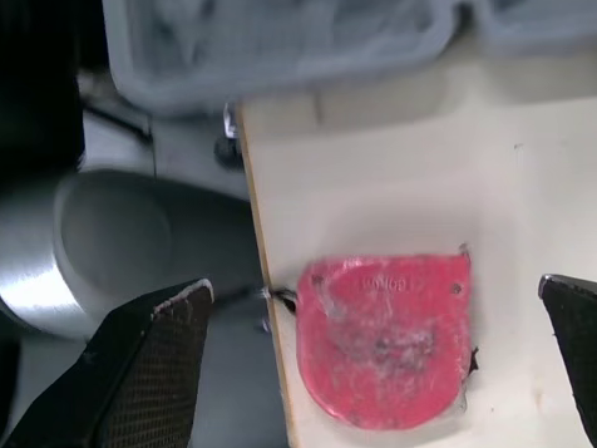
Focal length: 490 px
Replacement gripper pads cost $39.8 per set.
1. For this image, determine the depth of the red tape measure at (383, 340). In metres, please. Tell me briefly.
It's 0.156 meters away.
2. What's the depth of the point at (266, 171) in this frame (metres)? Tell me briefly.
Roughly 0.181 meters.
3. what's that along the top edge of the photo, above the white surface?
It's blurry grey plastic trays or bins.
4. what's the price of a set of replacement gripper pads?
$39.8 per set
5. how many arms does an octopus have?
eight arms
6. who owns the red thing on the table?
can't tell from the photo
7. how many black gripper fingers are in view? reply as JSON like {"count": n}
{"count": 2}
